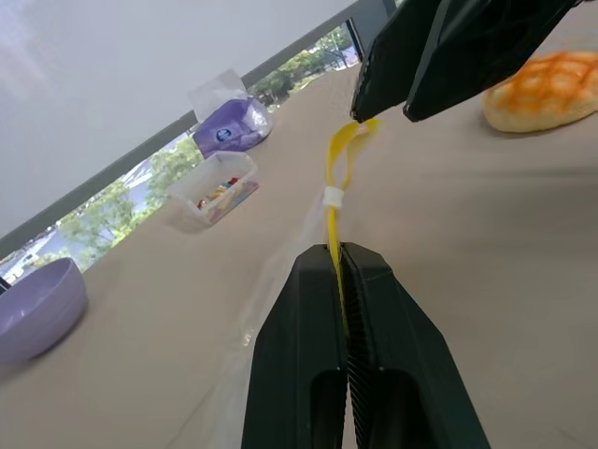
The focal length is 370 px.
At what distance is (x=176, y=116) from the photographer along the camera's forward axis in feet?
2.611

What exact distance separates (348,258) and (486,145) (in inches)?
8.68

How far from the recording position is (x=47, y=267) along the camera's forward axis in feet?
1.370

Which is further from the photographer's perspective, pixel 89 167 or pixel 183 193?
pixel 89 167

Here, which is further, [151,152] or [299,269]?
[151,152]

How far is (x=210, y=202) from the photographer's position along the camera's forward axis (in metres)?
0.393

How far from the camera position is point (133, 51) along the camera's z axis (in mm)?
725

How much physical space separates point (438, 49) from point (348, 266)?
0.059 metres

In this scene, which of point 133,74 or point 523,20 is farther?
point 133,74

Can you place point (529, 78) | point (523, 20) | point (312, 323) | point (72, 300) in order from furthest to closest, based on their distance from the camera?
point (72, 300)
point (529, 78)
point (523, 20)
point (312, 323)

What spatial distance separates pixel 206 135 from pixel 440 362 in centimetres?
48.5

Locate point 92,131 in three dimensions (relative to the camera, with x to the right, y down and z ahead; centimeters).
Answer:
(-39.8, -18.1, 69.9)

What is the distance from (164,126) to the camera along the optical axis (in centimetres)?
78.4

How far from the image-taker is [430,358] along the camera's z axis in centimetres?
6.0

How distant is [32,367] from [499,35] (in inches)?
17.35

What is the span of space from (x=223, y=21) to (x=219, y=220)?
647 mm

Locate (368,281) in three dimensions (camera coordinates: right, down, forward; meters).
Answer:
(0.013, 0.011, 0.073)

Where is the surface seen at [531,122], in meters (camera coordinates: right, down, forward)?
(0.154, -0.069, 0.244)

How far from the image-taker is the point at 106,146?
718mm

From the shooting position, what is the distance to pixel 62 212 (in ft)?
2.275

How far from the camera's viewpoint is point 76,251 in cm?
81.5

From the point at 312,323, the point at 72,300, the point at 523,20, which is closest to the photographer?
the point at 312,323

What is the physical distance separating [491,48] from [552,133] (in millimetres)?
186
